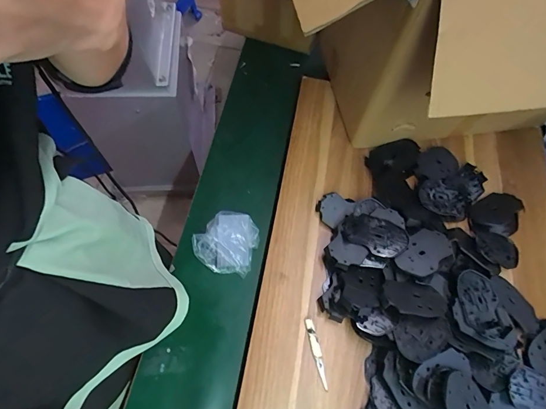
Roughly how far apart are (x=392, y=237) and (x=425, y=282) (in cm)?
9.5

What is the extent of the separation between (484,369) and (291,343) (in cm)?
32.8

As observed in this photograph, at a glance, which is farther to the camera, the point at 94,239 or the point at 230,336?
the point at 230,336

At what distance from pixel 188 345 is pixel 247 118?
0.511m

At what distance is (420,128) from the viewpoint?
0.724 metres

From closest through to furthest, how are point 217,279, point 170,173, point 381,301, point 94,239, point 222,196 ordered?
point 94,239, point 381,301, point 217,279, point 222,196, point 170,173

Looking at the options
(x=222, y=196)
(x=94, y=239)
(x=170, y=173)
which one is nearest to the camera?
(x=94, y=239)

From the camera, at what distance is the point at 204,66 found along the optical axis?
6.259 ft

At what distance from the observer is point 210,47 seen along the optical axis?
193.2 centimetres

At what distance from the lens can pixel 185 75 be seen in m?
1.252

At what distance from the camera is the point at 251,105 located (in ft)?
2.762

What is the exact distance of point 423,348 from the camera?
56.4 centimetres

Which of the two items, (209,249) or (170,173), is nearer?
(209,249)

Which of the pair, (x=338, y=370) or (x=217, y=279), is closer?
(x=338, y=370)

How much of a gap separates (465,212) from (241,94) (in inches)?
22.75

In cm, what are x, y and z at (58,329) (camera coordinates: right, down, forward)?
(-22.5, 13.1, 36.5)

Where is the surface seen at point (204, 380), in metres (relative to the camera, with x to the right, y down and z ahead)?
(-0.115, 0.297, 0.582)

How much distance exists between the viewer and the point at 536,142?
837 mm

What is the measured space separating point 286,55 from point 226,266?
1.856 ft

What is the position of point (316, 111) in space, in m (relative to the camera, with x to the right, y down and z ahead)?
(0.099, -0.213, 0.784)

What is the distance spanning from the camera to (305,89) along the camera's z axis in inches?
32.41

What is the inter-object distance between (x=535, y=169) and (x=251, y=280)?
0.700m

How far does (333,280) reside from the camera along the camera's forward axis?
627mm
